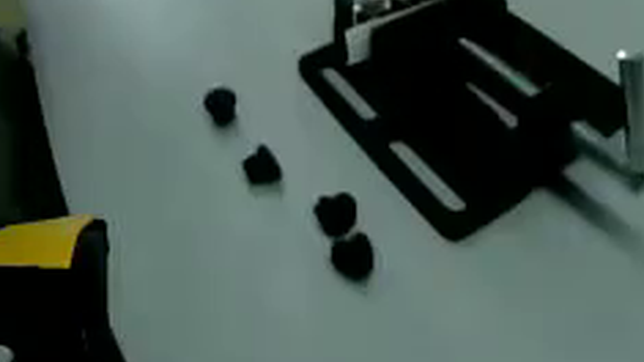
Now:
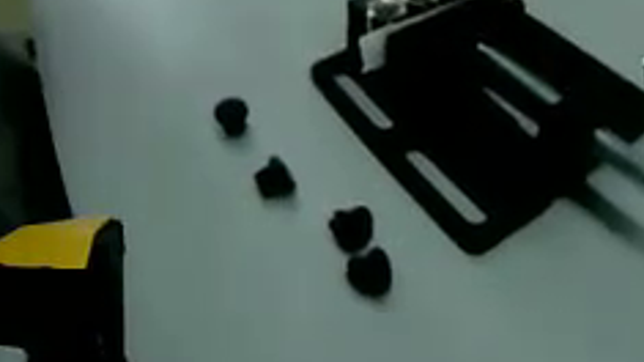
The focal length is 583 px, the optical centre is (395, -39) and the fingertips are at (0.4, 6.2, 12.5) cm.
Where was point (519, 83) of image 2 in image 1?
[499, 77]
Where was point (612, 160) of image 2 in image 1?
[589, 152]
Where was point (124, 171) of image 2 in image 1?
[116, 161]
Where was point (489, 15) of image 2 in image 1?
[471, 11]
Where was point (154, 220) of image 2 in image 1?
[145, 209]
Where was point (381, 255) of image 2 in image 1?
[364, 240]
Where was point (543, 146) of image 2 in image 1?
[522, 138]
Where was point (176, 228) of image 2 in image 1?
[167, 216]
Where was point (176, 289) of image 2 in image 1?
[165, 274]
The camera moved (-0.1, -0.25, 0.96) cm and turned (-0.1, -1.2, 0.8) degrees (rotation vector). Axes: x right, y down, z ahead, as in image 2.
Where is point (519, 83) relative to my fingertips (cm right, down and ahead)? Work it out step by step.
Match in image 1: (499, 77)
Lens distortion: small
With the camera's turn undone = (499, 77) rotated by (0.1, 1.2, -0.8) degrees = (513, 75)
Shift in y = 75 − 83 = -8 px, too small to triangulate
Depth ≈ 27.2 cm
Right of the camera ≈ 6.0 cm
Down from the camera ≈ 5.9 cm
Offset = (right, down, depth) − fingertips = (6.0, 5.9, 27.2) − (0.4, 6.2, 12.5) = (5.6, -0.3, 14.7) cm
Between the fingers? no
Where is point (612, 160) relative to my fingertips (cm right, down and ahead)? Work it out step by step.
Match in image 1: (589, 152)
Lens distortion: too large to triangulate
Depth ≈ 23.0 cm
Right of the camera ≈ 9.4 cm
Down from the camera ≈ 8.6 cm
Offset = (right, down, depth) − fingertips = (9.4, 8.6, 23.0) − (0.4, 6.2, 12.5) = (9.0, 2.4, 10.5) cm
Between the fingers? no
